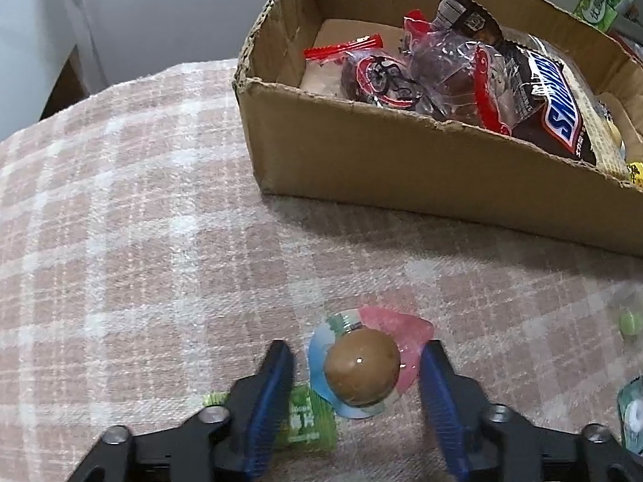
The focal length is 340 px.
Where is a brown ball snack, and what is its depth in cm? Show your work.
Pixel: (361, 366)
Endpoints: (328, 384), (397, 349)
Size in the image = √((397 - 328)² + (384 - 349)²) = 77 px
Actual size ≈ 2.7 cm
Distance = focal length · actual size / size in the image = 340 · 2.7 / 77 = 11.9 cm
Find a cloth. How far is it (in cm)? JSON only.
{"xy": [113, 268], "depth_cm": 12.6}
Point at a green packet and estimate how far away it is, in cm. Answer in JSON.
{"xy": [308, 429], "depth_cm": 11.4}
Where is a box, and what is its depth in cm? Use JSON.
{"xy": [314, 147], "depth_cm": 11.2}
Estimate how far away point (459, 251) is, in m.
0.152
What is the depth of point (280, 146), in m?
0.114
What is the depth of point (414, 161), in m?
0.114
